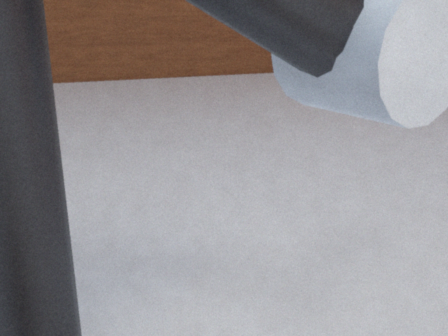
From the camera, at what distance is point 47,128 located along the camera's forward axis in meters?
0.39

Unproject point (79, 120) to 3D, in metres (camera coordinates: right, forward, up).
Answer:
(-0.419, 2.006, 0.139)

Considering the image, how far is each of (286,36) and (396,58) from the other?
2.63 inches

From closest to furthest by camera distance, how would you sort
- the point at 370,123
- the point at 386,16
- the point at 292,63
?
the point at 386,16
the point at 292,63
the point at 370,123

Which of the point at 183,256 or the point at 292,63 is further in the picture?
the point at 183,256

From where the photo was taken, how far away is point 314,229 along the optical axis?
118.6 cm

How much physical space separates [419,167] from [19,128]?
1.34m

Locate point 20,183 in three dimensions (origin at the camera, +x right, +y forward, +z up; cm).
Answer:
(-11.2, 38.2, -0.8)

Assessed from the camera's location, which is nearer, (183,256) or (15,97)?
(15,97)

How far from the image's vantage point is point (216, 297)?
3.043ft

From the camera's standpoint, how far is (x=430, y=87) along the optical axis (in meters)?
0.44

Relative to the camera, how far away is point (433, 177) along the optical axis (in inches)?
59.70

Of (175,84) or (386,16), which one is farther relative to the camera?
(175,84)

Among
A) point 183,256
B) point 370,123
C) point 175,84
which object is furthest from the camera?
point 175,84

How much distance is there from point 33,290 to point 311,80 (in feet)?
0.71

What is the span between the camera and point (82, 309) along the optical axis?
88.5cm

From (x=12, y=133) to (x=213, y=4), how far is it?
5.36 inches

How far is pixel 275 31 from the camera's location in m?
0.41

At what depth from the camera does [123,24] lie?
106.72 inches

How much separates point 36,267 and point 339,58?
0.22 meters

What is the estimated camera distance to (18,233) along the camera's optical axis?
38.9cm

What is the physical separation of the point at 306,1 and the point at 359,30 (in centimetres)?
3.7

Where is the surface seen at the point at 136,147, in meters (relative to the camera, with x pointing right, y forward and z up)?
(-0.216, 1.710, 0.051)
